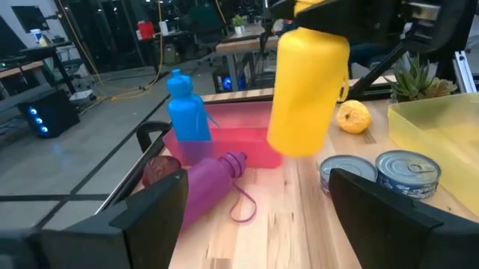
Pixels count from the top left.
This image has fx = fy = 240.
If a crop box centered on the purple bottle at (213, 174) were slid until it was centered on the yellow bottle at (313, 51), would it slide left or right?
Answer: Right
If the yellow bottle at (313, 51) were pushed directly away from the purple bottle at (213, 174), would it move to the left or right in the image?
Answer: Right
